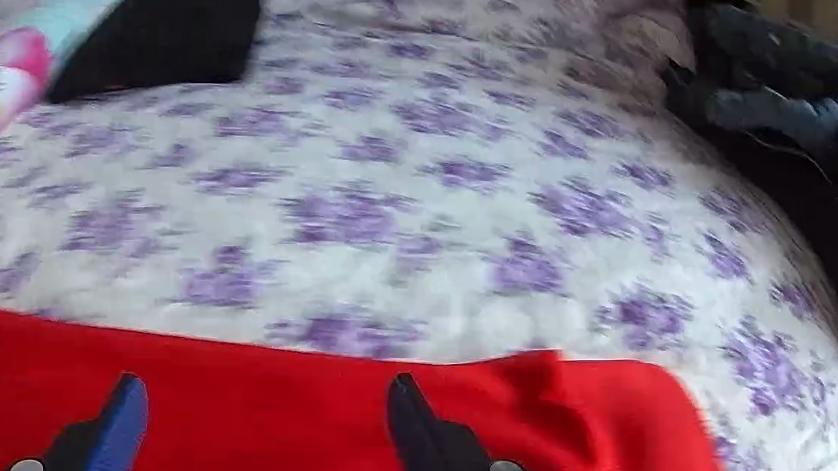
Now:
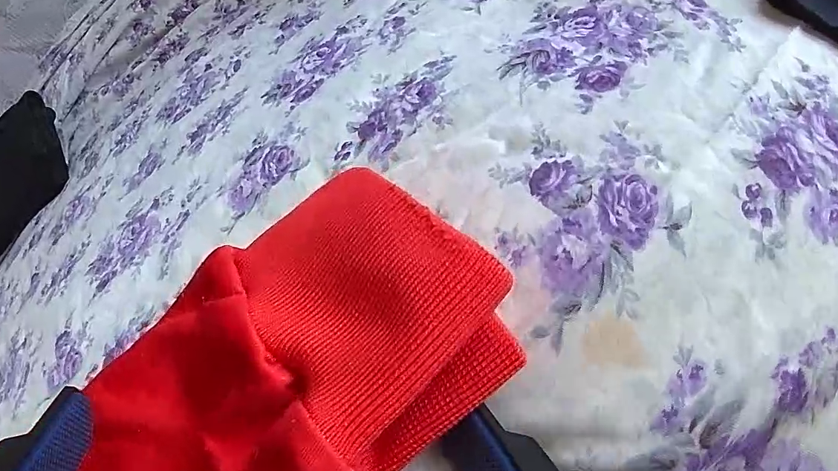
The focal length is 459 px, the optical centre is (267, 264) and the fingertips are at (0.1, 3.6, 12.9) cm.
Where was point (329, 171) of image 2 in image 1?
[590, 323]
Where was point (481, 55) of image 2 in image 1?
[711, 324]
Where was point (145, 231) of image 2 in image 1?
[373, 220]
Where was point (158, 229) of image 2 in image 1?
[392, 231]
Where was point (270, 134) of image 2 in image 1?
[539, 240]
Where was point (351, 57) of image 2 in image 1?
[617, 231]
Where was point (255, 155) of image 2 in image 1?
[523, 249]
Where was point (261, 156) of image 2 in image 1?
[531, 256]
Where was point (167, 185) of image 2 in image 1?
[407, 192]
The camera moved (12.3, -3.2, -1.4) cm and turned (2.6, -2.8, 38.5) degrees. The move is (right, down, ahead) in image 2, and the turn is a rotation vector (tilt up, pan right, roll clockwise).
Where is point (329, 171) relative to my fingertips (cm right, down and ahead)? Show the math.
Match in image 1: (590, 323)
Lens distortion: too large to triangulate
Depth by eye ~ 18.4 cm
Right of the camera = (x - centre x) * depth / focal length = (329 - 267) * 18.4 / 459 = 2.5 cm
Down from the camera = (y - centre y) * depth / focal length = (171 - 264) * 18.4 / 459 = -3.7 cm
Offset = (right, down, depth) - fingertips = (2.5, -3.7, 18.4) - (0.1, 3.6, 12.9) = (2.4, -7.3, 5.5) cm
Would closing now pinch that exact spot? no
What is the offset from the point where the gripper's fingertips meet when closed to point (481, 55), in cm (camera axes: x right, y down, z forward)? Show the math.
Match in image 1: (711, 324)
Lens distortion: too large to triangulate
Depth by eye ~ 15.8 cm
Right of the camera ~ 8.7 cm
Down from the camera ~ -8.5 cm
Offset = (right, down, depth) - fingertips = (8.7, -8.5, 15.8) - (0.1, 3.6, 12.9) = (8.6, -12.1, 2.9) cm
Would closing now pinch that exact spot? no
